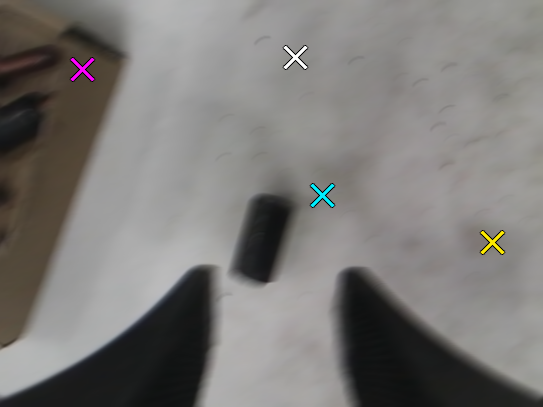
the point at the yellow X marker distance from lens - 6.7 inches
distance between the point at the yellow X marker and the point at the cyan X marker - 2.8 inches
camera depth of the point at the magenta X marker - 6.6 inches
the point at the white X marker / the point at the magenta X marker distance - 3.4 inches
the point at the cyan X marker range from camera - 7.2 inches
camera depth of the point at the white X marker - 7.1 inches
